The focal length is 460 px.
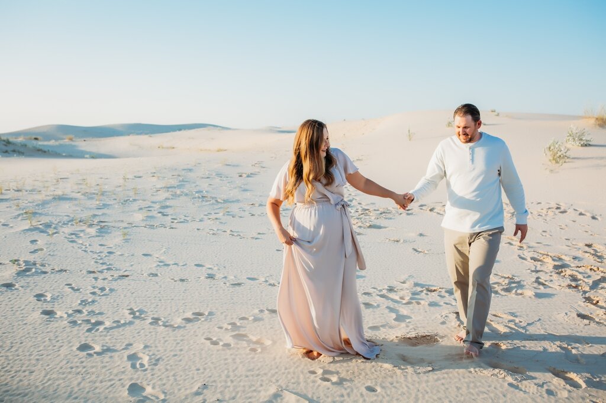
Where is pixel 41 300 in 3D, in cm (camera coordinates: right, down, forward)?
(-248, 94, 440)

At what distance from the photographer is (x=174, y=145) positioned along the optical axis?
122ft

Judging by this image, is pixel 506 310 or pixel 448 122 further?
pixel 448 122

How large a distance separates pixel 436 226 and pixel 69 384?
637 centimetres

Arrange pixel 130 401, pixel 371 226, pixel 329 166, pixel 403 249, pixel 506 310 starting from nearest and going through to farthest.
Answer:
pixel 130 401, pixel 329 166, pixel 506 310, pixel 403 249, pixel 371 226

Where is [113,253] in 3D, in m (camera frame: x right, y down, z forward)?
(-2.48, 0.68, 6.09)

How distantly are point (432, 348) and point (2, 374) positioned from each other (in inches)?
122

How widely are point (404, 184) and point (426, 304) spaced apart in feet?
26.6

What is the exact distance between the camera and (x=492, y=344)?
372 centimetres

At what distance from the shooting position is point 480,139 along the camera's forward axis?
368 cm

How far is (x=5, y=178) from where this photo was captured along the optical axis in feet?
38.3

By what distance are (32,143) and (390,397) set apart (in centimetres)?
3174

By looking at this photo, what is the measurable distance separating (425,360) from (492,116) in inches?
894

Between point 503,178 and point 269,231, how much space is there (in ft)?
14.9

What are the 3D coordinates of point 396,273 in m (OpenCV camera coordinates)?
(1.13, 0.88, 5.61)

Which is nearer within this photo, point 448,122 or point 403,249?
point 403,249

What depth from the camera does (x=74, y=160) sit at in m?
17.1

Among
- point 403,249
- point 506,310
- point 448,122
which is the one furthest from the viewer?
point 448,122

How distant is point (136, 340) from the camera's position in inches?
145

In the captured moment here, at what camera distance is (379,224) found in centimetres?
806

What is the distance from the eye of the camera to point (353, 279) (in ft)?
11.7

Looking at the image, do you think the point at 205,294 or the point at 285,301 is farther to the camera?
the point at 205,294

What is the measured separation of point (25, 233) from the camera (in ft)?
22.0
